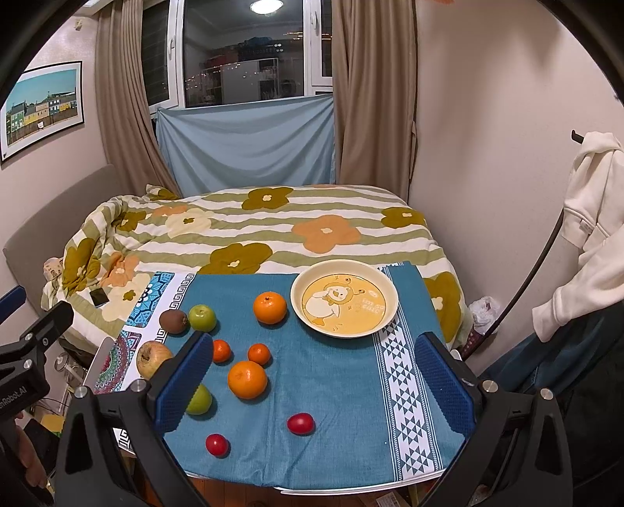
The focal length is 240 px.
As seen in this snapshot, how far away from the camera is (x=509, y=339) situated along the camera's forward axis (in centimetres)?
63.1

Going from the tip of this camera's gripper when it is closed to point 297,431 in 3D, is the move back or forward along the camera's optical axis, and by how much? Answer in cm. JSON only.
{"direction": "forward", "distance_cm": 12.9}

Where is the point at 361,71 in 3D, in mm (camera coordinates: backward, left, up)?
(-1044, -286, 1149)

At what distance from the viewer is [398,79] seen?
1072 mm

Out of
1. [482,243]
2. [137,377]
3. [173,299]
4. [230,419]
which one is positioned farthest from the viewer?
[482,243]

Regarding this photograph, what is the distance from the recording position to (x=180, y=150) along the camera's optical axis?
1.403 meters

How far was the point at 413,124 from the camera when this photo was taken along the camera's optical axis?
1199 millimetres

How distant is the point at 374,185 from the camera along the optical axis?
158.2cm

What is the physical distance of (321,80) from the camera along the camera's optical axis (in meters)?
1.218

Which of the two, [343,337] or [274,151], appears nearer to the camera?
[343,337]

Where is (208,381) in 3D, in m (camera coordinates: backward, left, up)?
(-0.326, 0.167, -0.184)

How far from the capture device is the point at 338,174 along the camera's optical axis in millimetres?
1552

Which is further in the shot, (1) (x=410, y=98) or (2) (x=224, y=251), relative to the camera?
(1) (x=410, y=98)

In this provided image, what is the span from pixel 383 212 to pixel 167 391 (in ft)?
3.933

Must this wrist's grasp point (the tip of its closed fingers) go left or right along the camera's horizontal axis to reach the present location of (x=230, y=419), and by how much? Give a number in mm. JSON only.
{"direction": "left", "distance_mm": 120}

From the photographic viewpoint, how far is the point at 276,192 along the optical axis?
1.302 meters

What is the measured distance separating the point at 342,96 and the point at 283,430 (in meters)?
1.575

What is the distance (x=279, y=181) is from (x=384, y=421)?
1.649 meters

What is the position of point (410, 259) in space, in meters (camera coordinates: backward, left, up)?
(-0.834, -0.362, 0.025)

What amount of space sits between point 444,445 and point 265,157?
173.6cm

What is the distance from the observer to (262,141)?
4.794 ft

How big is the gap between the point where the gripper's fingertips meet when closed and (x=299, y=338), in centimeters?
28.3

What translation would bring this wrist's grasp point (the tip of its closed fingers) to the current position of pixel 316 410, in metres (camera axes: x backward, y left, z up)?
(-0.168, -0.005, -0.168)

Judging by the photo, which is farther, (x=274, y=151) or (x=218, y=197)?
(x=274, y=151)

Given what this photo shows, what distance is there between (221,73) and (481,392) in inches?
73.77

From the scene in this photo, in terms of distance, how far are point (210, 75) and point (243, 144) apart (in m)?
0.608

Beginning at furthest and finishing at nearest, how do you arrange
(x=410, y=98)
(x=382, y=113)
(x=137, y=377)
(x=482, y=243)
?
(x=382, y=113) → (x=410, y=98) → (x=482, y=243) → (x=137, y=377)
